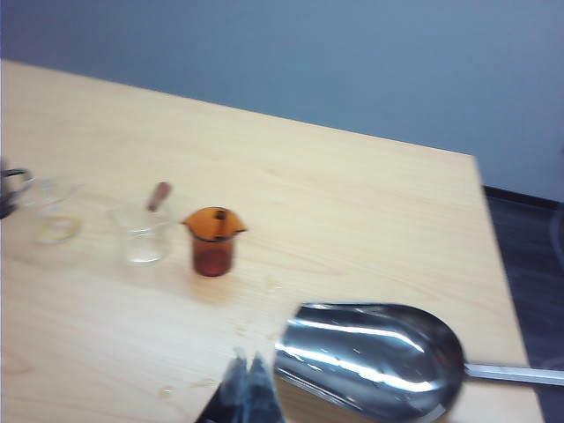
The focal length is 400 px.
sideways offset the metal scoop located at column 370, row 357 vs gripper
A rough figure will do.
8 cm to the right
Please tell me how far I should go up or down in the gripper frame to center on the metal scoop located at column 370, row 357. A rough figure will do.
24 cm down
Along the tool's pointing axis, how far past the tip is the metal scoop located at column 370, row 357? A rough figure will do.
roughly 19 cm
